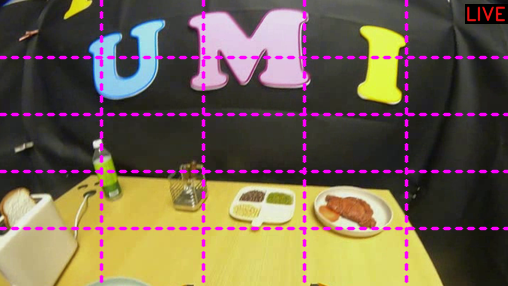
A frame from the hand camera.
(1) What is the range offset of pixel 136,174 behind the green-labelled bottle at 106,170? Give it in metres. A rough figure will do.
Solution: approx. 0.23 m
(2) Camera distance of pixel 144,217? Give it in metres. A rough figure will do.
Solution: approx. 0.53 m
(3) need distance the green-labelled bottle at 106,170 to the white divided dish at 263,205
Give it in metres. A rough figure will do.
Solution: approx. 0.48 m
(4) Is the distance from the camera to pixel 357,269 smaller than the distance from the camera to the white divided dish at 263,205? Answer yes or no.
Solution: yes
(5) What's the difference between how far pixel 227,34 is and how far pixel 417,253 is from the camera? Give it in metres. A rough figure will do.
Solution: approx. 0.30 m
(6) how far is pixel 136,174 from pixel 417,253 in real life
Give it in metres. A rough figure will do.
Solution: approx. 0.94 m
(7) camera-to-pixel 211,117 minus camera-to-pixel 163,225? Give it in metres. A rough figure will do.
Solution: approx. 0.23 m
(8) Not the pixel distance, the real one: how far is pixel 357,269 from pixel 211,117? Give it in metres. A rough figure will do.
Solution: approx. 0.62 m
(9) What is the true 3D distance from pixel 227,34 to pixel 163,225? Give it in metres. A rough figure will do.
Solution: approx. 0.64 m
